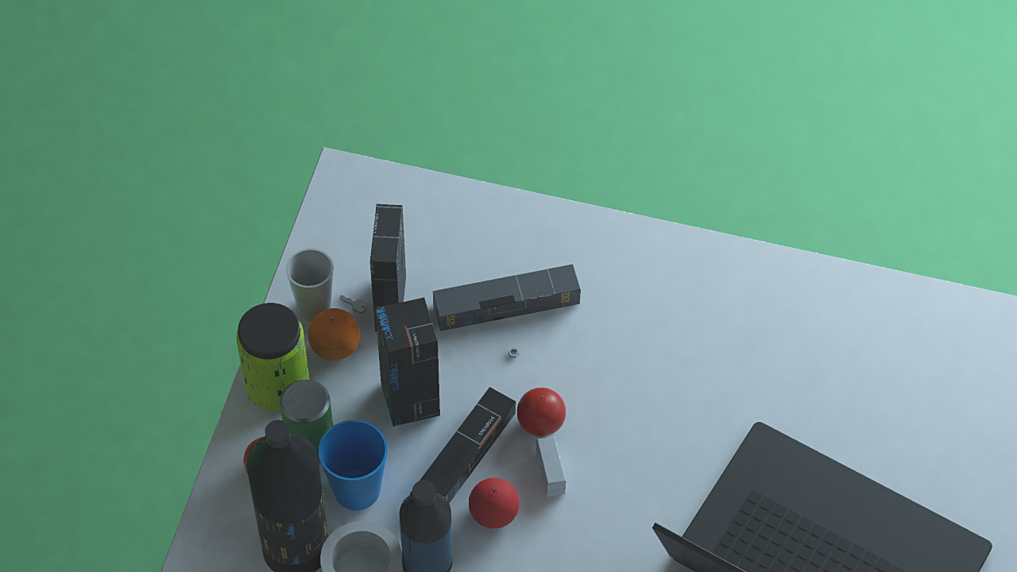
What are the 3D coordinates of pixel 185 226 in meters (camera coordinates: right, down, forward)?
(-0.612, -0.114, 4.108)

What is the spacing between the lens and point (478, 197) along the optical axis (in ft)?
10.38

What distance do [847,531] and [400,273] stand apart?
694 millimetres

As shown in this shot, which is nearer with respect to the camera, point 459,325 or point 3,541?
point 459,325

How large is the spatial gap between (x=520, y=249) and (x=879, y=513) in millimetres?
640

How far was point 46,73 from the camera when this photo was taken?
430.8 cm

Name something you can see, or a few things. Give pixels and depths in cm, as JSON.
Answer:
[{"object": "box", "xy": [470, 443], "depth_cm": 289.9}, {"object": "cup", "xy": [311, 281], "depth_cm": 303.9}]

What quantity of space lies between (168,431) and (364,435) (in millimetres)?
1096

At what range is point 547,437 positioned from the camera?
2.90m

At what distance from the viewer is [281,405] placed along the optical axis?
282.9 cm

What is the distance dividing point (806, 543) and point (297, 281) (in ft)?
2.58

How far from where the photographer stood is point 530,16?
14.444ft

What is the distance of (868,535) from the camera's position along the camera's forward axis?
2855 millimetres

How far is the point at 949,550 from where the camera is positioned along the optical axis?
2.84m

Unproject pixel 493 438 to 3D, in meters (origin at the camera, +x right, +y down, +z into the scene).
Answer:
(-0.020, 0.205, 2.926)

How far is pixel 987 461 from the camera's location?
2.93m

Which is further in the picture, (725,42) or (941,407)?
(725,42)
